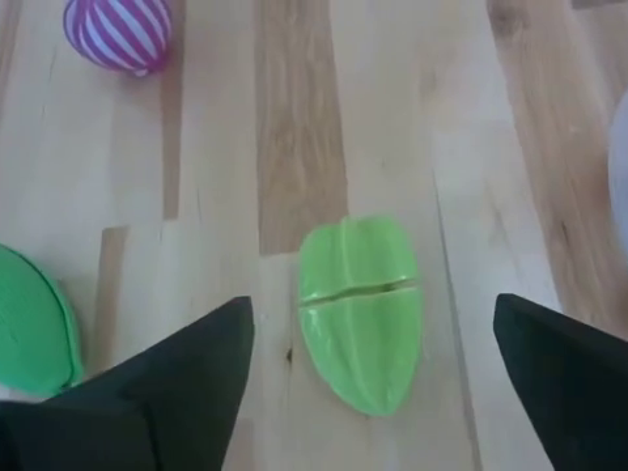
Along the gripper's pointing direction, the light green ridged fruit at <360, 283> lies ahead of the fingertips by 4.8 cm.
